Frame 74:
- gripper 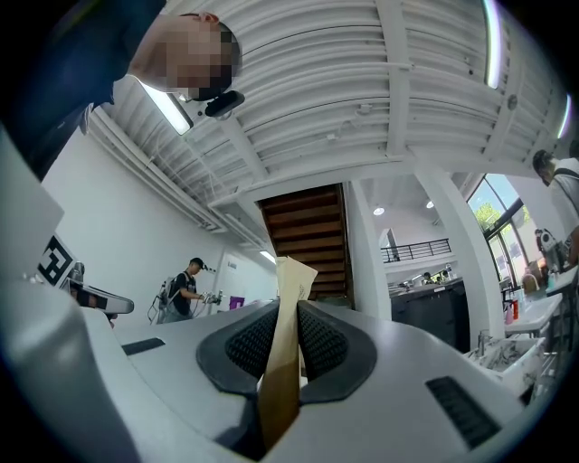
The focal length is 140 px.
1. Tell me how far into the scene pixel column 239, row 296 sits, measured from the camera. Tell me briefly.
3.16 m.
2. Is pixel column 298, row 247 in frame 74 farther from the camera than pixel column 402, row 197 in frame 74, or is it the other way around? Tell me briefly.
Pixel column 402, row 197 in frame 74 lies farther out.
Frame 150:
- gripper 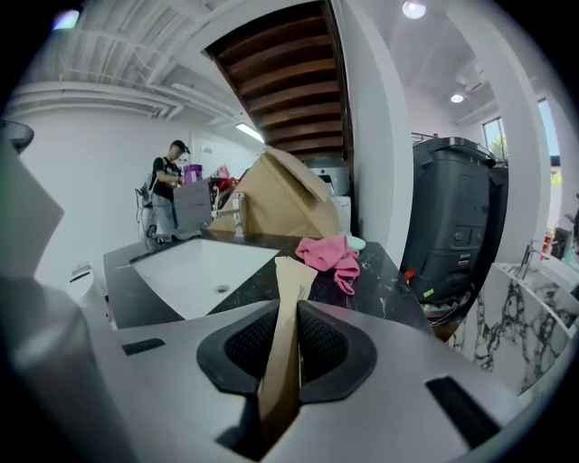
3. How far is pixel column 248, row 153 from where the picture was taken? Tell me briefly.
Depth: 3.42 m.
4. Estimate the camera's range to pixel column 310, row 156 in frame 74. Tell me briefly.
Close to 1.57 m.
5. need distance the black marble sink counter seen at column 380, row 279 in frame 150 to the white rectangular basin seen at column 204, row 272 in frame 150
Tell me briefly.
My estimate is 0.36 m.
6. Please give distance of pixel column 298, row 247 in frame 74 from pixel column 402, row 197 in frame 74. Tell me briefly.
4.95 m
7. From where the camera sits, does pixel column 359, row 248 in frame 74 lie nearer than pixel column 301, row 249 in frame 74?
Yes.
